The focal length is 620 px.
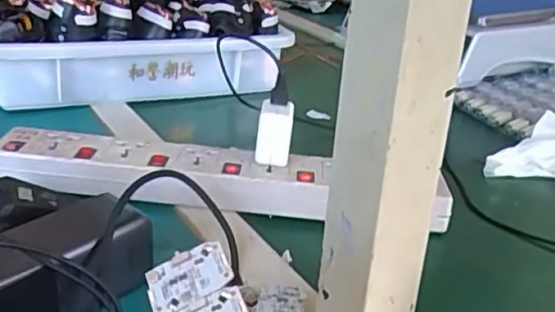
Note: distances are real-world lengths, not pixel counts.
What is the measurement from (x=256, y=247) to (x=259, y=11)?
403 mm

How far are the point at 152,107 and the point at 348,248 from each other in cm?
50.4

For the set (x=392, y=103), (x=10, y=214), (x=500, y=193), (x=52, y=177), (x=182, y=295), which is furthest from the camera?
(x=500, y=193)

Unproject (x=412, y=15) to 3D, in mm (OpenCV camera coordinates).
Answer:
(56, -58, 254)

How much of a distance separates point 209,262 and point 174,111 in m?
0.584

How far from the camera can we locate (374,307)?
32.1cm

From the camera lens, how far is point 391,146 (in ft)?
0.919

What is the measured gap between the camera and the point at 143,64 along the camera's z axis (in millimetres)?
723

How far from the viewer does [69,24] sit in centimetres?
67.4

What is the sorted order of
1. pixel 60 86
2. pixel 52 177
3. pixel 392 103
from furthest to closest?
pixel 60 86 → pixel 52 177 → pixel 392 103

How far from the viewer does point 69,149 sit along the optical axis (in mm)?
530

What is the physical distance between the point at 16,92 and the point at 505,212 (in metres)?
0.543

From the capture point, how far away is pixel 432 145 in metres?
0.297

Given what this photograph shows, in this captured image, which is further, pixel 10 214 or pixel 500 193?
pixel 500 193

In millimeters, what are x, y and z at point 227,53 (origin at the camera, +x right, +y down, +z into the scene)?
(-61, -125, 747)

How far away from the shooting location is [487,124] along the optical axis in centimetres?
75.9

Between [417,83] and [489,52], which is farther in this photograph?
[489,52]

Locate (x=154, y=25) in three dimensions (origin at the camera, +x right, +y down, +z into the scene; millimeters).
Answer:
(-146, -154, 720)

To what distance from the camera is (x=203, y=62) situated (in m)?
0.752

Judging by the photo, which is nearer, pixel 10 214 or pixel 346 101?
pixel 346 101

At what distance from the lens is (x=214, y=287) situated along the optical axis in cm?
21.0

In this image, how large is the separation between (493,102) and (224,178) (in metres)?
0.424
